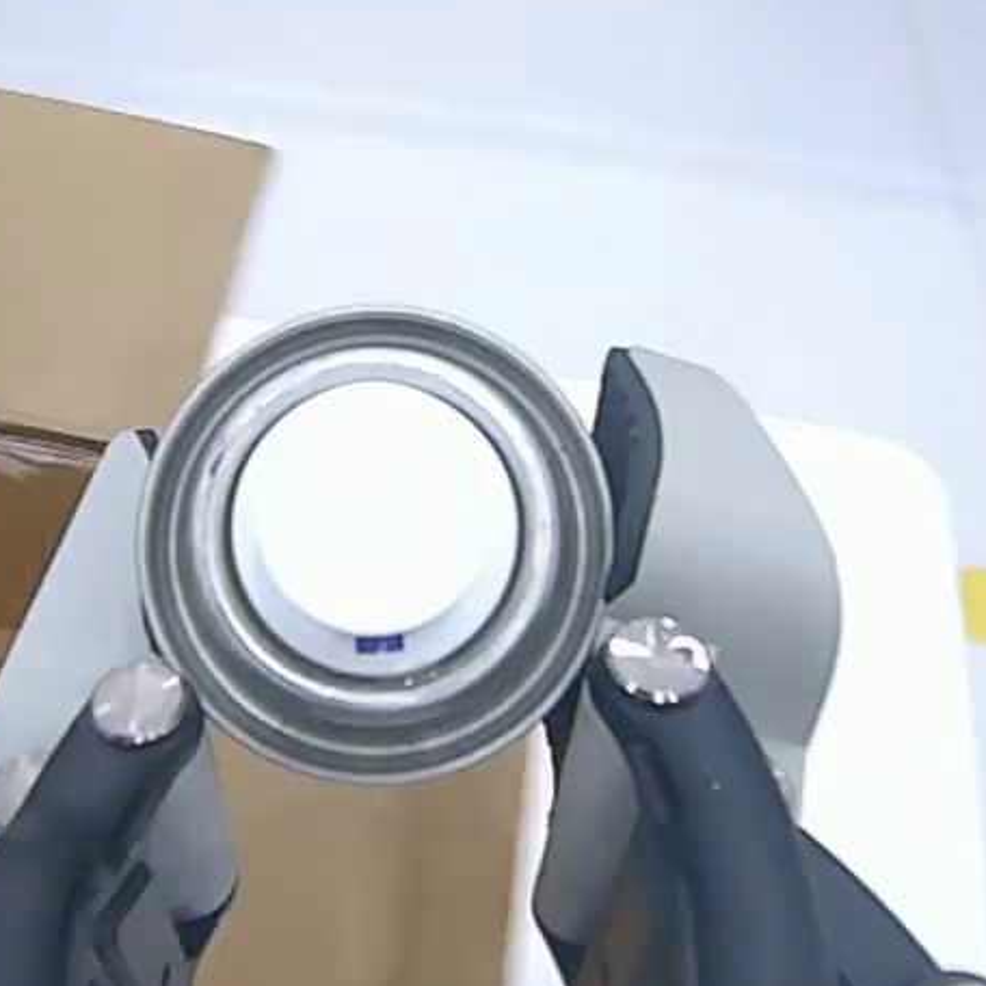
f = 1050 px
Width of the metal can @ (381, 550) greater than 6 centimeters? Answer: No.
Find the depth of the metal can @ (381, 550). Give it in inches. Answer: The depth is 3.9 inches.
